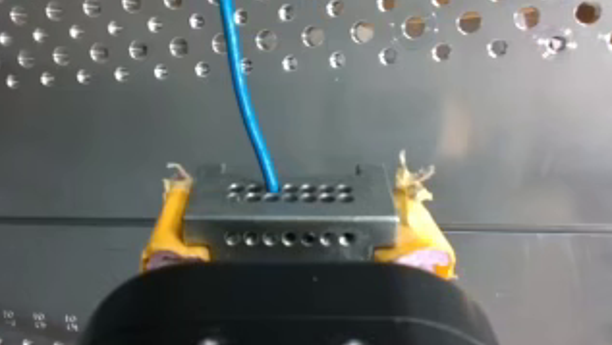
The point at (549, 145) from the grey metal connector at (290, 211), distance? 14.8 cm
From this vantage point, how far off is the grey metal connector at (290, 211)? 11.2 cm
Tell me whether the point at (294, 318) is closer to the camera than the point at (549, 145). yes
Can you see whether the point at (178, 41) or the point at (182, 214) is farther from the camera? the point at (178, 41)
Which has the lower depth value, the point at (18, 153) or the point at (487, 284)? the point at (487, 284)
camera to the point at (6, 145) distance pls 28.6 cm
Taking depth into account, what's the distance between the point at (294, 318) and the point at (182, 214)? 4.8 cm
How much is the distance from the point at (178, 41) to the point at (6, 145)? 10.9 cm
